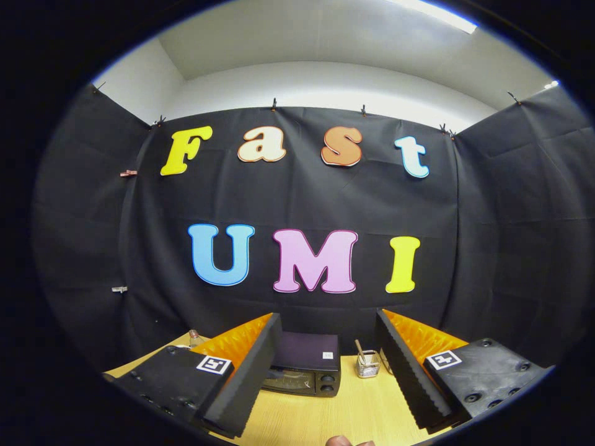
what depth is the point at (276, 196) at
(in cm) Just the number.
80.8
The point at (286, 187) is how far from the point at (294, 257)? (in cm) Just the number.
32.7
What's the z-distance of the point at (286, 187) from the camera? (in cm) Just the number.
80.8
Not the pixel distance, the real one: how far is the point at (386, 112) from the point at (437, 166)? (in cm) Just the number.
44.6
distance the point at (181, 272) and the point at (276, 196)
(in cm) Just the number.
60.9
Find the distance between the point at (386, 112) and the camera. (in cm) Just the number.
85.3
